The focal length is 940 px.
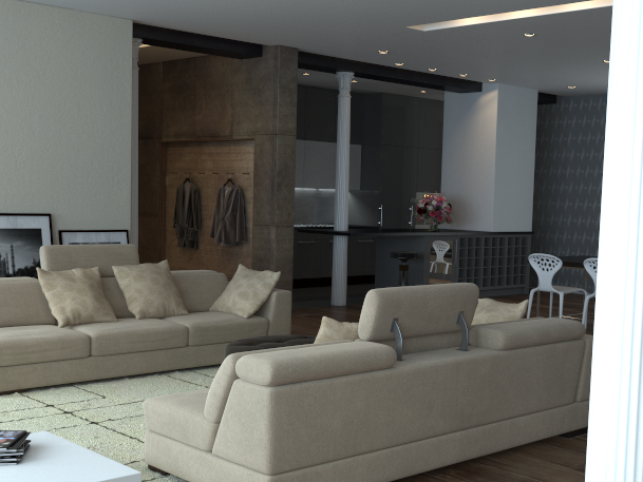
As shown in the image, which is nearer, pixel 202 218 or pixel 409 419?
pixel 409 419

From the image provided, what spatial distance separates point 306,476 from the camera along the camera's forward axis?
403 centimetres

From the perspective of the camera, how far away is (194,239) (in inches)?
461

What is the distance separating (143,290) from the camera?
7347 mm

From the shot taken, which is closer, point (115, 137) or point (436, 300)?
point (436, 300)

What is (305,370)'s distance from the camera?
13.1ft

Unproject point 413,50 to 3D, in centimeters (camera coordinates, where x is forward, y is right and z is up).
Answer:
(1029, 101, 209)

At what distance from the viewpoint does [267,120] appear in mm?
10508

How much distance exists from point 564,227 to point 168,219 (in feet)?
19.8

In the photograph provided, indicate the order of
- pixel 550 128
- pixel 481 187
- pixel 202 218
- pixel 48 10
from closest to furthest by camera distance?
1. pixel 48 10
2. pixel 202 218
3. pixel 481 187
4. pixel 550 128

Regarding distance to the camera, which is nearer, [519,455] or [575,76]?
[519,455]

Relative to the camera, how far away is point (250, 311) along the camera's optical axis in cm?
756

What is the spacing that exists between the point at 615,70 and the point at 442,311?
2751mm

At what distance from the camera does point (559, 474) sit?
470cm

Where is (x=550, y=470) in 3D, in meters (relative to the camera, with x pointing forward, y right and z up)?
(4.75, 1.19, -1.19)

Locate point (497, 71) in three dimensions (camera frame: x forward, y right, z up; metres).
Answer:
(11.69, 2.21, 2.13)

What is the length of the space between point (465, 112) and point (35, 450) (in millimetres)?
10011

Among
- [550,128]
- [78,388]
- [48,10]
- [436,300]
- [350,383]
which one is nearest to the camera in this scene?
[350,383]

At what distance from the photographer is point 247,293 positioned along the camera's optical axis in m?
7.66

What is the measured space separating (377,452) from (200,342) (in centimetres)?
312

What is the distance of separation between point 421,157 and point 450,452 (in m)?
10.9

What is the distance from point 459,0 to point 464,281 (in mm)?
5808

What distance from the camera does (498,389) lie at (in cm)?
490
